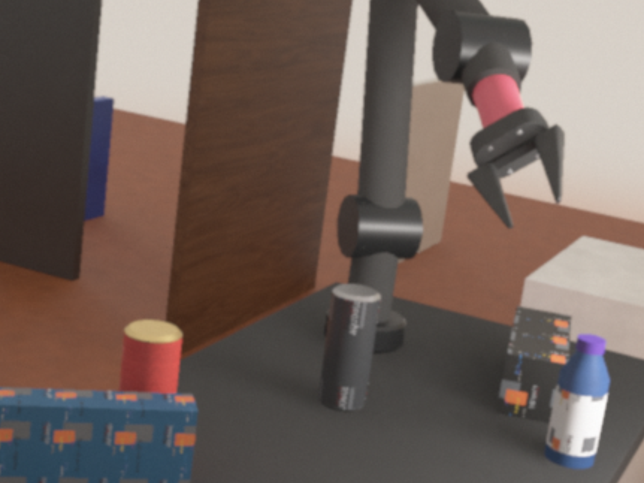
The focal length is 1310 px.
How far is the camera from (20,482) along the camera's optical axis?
1.150 metres

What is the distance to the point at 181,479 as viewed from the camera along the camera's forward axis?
1182 mm

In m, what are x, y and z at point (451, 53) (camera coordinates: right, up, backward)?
(0.142, 0.206, -1.429)

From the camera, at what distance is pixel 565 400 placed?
4.450 ft

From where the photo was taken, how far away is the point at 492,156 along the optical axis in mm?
1342

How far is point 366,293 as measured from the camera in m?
1.422

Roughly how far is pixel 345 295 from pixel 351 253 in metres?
0.215

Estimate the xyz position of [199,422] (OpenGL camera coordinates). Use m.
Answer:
(-0.127, -0.188, -1.364)

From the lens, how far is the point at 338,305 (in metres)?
1.416

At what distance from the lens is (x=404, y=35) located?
1.613m

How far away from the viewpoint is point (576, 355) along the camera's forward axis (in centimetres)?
135.8

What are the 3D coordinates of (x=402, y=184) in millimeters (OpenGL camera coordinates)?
(101, 71, -1633)

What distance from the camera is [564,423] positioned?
4.463ft

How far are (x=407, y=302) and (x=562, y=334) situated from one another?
1.148ft
